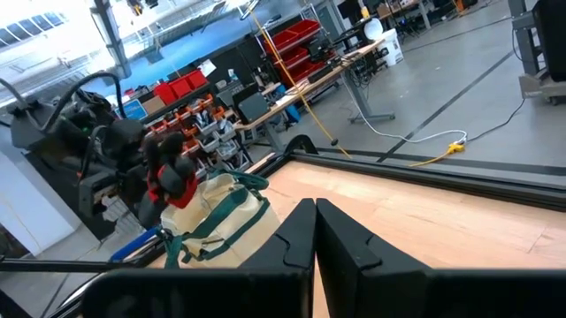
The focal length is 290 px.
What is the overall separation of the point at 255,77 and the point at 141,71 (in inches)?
75.75

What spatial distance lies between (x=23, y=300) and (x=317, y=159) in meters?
4.951

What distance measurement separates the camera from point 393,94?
3.765 meters

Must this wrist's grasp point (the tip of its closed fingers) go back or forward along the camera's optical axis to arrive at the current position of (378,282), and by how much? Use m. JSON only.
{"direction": "back", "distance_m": 0.060}

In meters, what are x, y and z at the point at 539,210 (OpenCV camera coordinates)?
(0.274, 0.053, 0.301)

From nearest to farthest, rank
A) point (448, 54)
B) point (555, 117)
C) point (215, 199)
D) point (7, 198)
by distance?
point (215, 199), point (555, 117), point (448, 54), point (7, 198)

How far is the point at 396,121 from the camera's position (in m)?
2.960

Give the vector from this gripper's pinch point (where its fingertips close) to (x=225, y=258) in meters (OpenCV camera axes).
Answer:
(-0.089, 0.113, 0.275)

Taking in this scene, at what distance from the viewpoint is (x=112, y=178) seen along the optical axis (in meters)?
0.397

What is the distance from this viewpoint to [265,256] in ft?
0.205

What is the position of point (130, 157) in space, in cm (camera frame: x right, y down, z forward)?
(-23.6, -0.5, 43.6)

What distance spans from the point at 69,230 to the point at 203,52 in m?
3.918

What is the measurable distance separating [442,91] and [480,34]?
1958 millimetres

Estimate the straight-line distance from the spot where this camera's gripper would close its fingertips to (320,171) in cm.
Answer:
56.9

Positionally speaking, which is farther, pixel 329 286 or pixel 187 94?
pixel 187 94

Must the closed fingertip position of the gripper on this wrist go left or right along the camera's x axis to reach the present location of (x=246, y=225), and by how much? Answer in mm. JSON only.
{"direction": "left", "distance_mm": 61}

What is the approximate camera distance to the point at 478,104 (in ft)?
7.850

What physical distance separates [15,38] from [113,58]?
1.108 meters

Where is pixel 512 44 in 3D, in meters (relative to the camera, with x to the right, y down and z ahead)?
(2.593, -1.321, 3.199)

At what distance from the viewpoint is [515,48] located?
305.4 centimetres

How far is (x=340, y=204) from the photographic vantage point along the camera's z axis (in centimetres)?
50.4

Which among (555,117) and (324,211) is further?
(555,117)

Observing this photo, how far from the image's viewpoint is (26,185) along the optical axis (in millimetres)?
4618

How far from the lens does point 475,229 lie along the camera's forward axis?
1.057 ft

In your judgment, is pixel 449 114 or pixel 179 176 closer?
pixel 179 176

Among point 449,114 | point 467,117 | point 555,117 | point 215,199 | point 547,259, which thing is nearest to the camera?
point 547,259

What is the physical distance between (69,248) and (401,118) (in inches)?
212.88
